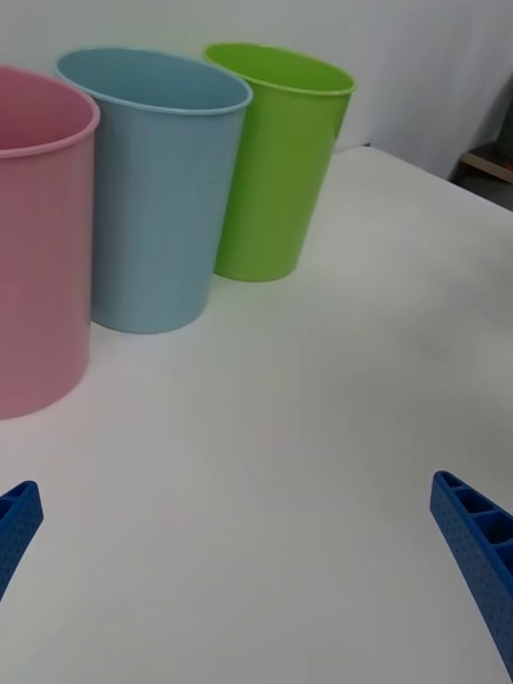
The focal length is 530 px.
Depth difference? the surface at x=99, y=384 vs. the surface at x=136, y=656. Use centimeters. Reply in plain English.
Answer:
The surface at x=99, y=384 is farther from the camera than the surface at x=136, y=656 by 14.4 cm.
Camera-to-surface at x=319, y=677 range in centimeters? Reply in plain English.
Answer:
The distance between the lens and the surface at x=319, y=677 is 31.2 cm.
distance camera the surface at x=445, y=446
Use centimeters. Reply in plain English.
Answer:
The distance between the lens and the surface at x=445, y=446 is 47.9 cm.
The surface at x=226, y=492 — depth in centimeters? Reply in plain English.
Answer:
The camera's distance to the surface at x=226, y=492 comes out to 38.6 cm.
how far between the surface at x=445, y=446 and the surface at x=457, y=636
Use centimeters. Reply in plain English.
Answer:
The direct distance between the surface at x=445, y=446 and the surface at x=457, y=636 works out to 16.5 cm.
